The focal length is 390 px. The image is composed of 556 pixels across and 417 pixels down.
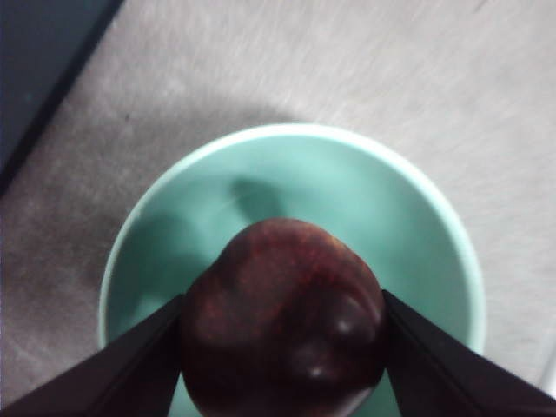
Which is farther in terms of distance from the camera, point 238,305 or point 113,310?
point 113,310

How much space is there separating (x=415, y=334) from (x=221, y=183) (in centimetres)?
9.0

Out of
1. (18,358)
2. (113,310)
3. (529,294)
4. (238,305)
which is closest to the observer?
(238,305)

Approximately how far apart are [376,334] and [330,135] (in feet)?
0.220

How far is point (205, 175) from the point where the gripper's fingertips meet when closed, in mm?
54

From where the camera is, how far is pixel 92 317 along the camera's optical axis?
0.174 meters

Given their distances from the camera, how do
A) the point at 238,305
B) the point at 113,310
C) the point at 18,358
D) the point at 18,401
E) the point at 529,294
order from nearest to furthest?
the point at 18,401 → the point at 238,305 → the point at 113,310 → the point at 18,358 → the point at 529,294

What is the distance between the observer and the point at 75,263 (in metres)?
0.174

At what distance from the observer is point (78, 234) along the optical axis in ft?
0.574

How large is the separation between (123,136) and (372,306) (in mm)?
137

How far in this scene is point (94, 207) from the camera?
0.176 m

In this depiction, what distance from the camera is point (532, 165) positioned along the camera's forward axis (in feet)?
0.643

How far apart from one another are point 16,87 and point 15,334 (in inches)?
4.21

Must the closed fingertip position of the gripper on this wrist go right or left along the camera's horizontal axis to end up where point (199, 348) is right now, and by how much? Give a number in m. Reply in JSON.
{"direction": "left", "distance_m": 0.021}

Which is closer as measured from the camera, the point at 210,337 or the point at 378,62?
the point at 210,337

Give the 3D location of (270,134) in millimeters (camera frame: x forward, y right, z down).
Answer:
(130, -5, -25)

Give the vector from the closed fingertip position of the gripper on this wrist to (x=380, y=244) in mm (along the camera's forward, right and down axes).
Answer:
(37, 38, -15)

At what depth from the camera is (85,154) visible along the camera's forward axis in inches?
6.96

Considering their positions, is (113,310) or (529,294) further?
(529,294)

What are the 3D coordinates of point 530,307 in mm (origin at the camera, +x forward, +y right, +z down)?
(192, 119, 48)

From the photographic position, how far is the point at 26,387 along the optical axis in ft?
0.557

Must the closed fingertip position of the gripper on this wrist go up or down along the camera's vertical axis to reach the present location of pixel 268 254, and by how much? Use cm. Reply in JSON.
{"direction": "up", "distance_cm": 1.8}

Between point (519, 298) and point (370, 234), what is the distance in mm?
90

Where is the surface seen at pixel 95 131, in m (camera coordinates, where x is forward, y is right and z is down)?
(0.178, -0.084, -0.035)

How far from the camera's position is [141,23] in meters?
0.182

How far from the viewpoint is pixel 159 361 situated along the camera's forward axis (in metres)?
0.097

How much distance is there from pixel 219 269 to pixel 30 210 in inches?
4.68
